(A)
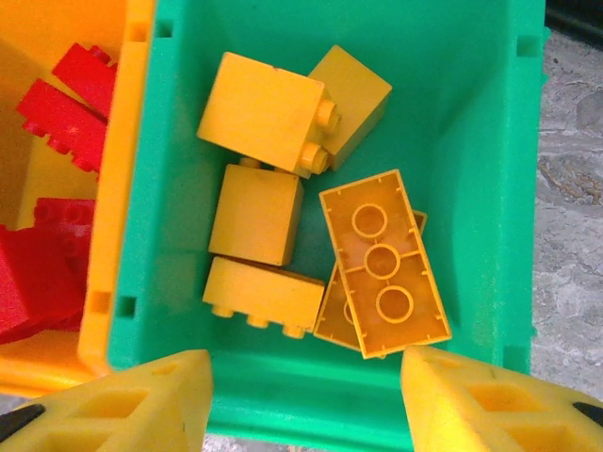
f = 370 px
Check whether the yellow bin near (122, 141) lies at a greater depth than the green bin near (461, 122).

No.

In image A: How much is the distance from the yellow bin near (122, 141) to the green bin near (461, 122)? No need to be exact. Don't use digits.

Thirteen centimetres.

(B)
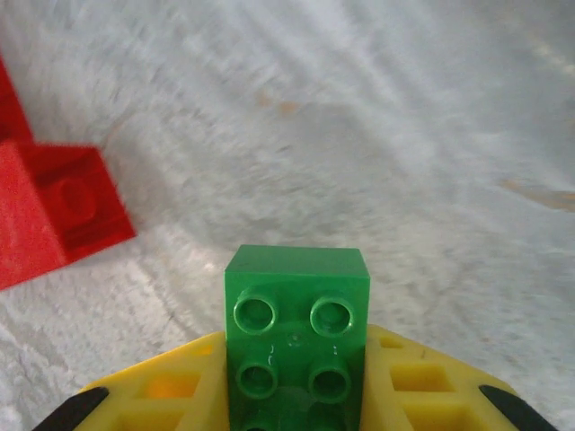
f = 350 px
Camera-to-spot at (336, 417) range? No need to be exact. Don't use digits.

Eight centimetres.

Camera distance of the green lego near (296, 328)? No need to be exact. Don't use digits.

Eight centimetres.

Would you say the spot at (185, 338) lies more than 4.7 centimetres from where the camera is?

Yes.

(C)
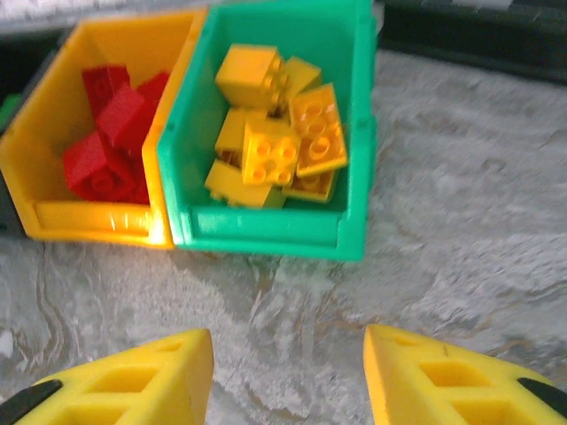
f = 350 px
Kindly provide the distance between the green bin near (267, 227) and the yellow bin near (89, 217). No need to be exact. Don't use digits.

Thirteen centimetres.

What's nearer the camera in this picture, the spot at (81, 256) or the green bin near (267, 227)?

The green bin near (267, 227).

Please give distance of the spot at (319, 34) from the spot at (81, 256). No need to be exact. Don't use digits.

Twenty-five centimetres.

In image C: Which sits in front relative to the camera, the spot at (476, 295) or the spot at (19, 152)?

The spot at (476, 295).

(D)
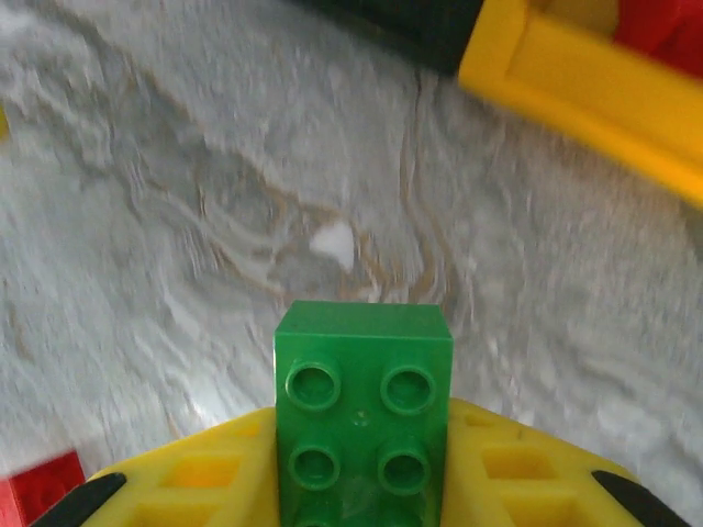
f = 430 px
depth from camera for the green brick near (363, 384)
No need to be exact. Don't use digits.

Eight centimetres.

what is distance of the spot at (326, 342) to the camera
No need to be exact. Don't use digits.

Eight centimetres.

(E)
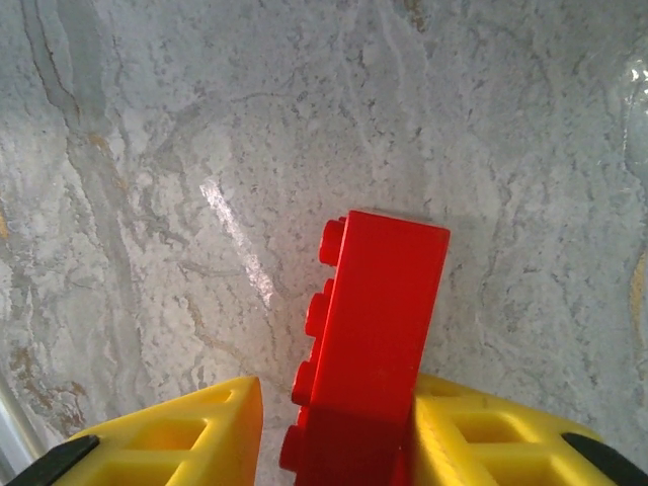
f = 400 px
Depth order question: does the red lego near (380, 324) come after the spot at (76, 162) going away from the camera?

No.

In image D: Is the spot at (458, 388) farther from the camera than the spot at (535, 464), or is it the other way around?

The spot at (458, 388).

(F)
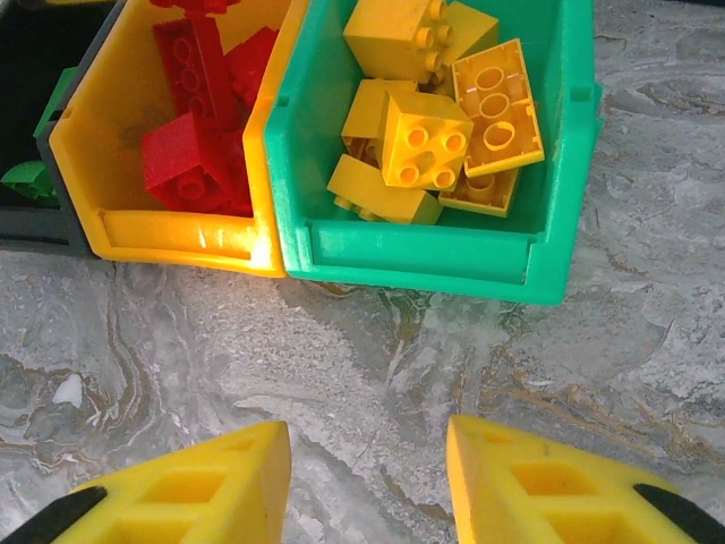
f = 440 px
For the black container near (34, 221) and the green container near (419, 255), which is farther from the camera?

The black container.

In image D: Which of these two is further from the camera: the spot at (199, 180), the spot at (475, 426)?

The spot at (199, 180).

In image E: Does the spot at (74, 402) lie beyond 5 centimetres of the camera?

Yes.

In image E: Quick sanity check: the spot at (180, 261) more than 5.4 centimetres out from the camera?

Yes.

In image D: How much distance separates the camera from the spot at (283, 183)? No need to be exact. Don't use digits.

Nineteen centimetres.

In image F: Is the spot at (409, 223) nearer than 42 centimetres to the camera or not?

Yes.

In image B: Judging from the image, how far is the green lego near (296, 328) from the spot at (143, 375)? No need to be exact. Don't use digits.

Three centimetres.

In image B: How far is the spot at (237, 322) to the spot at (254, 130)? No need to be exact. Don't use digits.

Six centimetres.

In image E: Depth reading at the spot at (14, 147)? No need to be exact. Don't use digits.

Twelve centimetres.

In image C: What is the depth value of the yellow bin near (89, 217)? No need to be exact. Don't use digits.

Twenty-four centimetres.

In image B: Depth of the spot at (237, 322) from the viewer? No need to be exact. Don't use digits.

Eight centimetres.

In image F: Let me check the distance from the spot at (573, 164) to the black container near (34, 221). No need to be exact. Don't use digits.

Twenty-nine centimetres.

